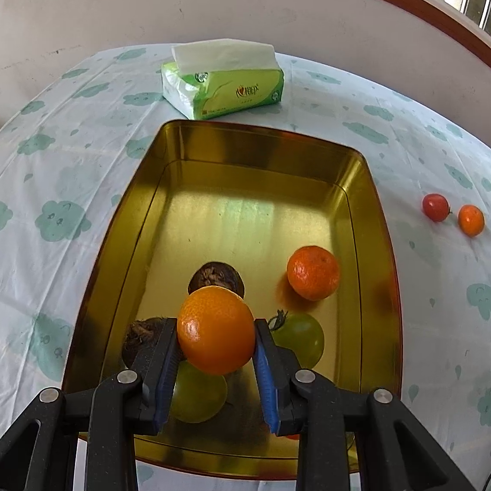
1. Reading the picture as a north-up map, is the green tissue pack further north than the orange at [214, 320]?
yes
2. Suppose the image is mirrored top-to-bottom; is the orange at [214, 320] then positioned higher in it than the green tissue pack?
yes
